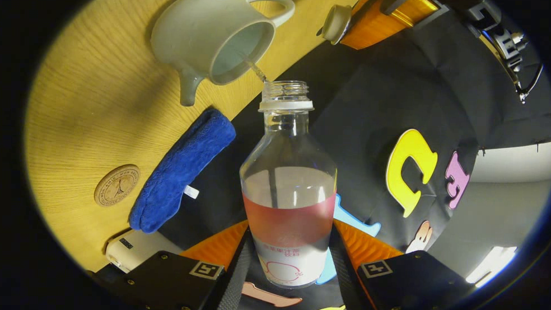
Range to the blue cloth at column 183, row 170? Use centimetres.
34.1 centimetres

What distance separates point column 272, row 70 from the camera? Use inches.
16.1 inches

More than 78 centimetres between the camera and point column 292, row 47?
no

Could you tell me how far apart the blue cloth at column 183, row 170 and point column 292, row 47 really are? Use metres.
0.401 metres

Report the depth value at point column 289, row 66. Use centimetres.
47.6 centimetres

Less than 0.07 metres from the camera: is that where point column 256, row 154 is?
no

